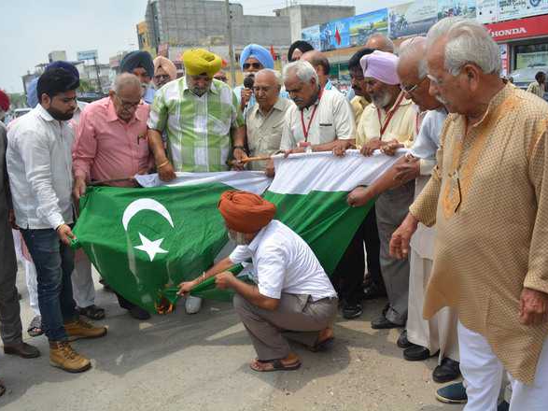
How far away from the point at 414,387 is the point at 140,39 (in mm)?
66279

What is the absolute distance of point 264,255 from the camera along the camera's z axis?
10.2 ft

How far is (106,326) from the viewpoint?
4242 mm

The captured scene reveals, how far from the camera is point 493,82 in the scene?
1.99m

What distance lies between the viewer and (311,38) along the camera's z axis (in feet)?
136

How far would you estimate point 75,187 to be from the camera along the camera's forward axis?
12.8 feet

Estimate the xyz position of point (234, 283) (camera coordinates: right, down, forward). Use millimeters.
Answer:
(-232, 462, 3145)

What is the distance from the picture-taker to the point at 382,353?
135 inches

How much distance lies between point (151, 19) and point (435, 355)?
59.0 metres

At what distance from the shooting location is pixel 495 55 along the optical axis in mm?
1962

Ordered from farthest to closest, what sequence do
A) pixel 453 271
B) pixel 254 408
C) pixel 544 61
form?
pixel 544 61, pixel 254 408, pixel 453 271

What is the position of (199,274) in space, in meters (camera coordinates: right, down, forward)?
(-0.55, 0.51, 3.92)

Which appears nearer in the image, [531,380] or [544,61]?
[531,380]

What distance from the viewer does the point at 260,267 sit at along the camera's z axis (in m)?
3.11

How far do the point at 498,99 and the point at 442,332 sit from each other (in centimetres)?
159

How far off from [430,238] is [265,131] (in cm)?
182

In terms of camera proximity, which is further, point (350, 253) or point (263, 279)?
point (350, 253)

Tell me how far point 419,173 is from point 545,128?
1.38 m

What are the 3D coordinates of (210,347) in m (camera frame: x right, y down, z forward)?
(-0.45, 1.00, 3.74)

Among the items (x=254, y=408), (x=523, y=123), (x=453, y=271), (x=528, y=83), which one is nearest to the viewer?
(x=523, y=123)

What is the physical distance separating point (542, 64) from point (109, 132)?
2285cm

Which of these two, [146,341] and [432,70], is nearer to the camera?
[432,70]

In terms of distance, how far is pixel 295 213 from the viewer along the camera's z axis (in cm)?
388
